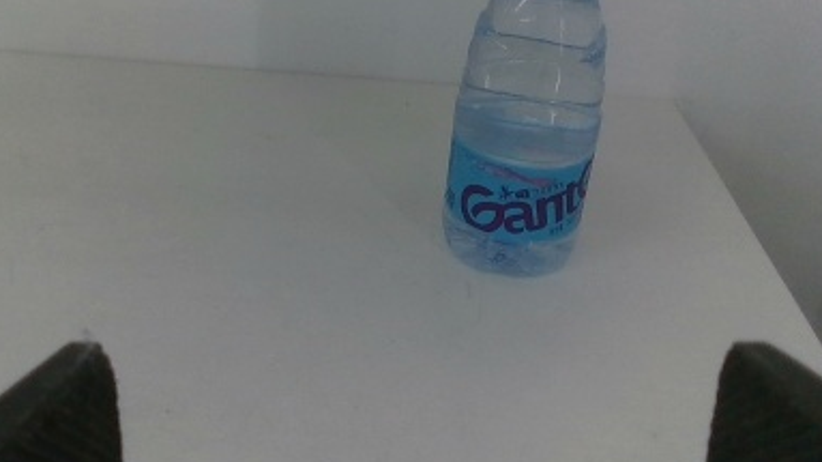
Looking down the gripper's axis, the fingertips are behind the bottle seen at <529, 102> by 29.0 cm.
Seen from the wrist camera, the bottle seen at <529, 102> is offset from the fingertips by 6.2 cm right.
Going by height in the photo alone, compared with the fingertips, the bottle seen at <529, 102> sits higher.
